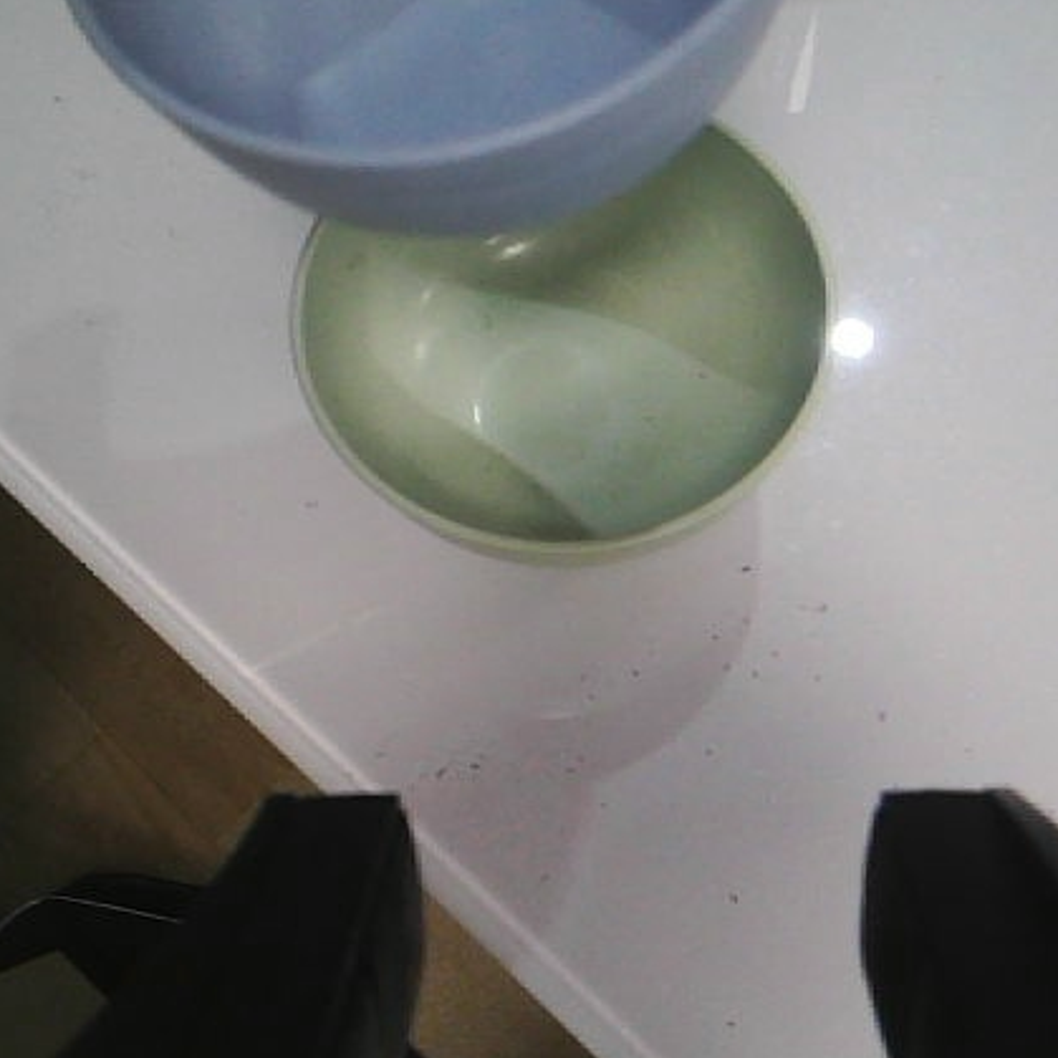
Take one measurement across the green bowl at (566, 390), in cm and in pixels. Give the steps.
Physical span ~ 12.5 cm
Edge pixels: (319, 422), (825, 303)
Span in pixels = sqrt((825 - 319)**2 + (422 - 303)**2) = 520 px
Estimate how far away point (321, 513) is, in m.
0.35
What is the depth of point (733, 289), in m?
0.34
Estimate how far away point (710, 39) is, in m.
0.22
